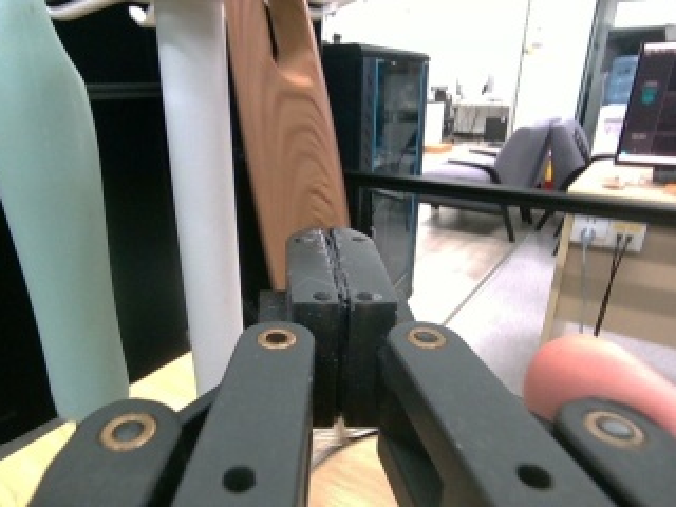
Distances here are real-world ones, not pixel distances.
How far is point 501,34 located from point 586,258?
3583 mm

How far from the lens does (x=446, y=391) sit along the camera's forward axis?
2.47 inches

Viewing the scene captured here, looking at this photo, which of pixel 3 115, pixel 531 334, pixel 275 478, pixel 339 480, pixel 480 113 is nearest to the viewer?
pixel 275 478

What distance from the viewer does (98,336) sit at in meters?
0.127

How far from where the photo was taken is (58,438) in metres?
0.507

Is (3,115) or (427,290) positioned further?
(427,290)

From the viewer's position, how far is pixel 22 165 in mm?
105

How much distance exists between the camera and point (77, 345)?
123 millimetres

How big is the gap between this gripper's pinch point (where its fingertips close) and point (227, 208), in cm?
4.7

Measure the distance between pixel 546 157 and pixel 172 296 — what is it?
2511 mm

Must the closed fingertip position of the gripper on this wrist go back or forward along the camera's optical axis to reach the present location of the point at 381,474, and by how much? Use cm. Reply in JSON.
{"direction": "forward", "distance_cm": 36.8}

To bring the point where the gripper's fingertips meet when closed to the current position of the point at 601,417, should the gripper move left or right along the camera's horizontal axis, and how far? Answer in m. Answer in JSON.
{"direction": "right", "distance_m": 0.033}

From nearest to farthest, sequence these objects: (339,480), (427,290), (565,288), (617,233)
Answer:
(339,480), (617,233), (565,288), (427,290)

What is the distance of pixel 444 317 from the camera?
7.022 ft

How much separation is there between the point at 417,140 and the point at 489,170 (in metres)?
1.104

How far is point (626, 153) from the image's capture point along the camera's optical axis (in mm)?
1491

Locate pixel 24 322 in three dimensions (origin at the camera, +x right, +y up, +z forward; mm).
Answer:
(-771, -169, 1061)

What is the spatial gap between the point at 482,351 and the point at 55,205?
193.0 centimetres

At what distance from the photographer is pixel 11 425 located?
1081 mm

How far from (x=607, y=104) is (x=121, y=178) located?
3.889 metres

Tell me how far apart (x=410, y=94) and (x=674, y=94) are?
32.36 inches

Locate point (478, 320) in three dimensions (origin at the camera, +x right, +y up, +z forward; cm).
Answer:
(62.7, -30.0, 212.9)

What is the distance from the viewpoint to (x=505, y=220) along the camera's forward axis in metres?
3.021

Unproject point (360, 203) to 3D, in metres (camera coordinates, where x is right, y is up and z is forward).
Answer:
(0.069, 0.164, 1.527)

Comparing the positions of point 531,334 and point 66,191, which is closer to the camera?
point 66,191

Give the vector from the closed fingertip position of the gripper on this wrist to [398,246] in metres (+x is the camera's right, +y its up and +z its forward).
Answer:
(0.258, 0.039, 1.923)

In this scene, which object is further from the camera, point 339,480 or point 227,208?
point 339,480
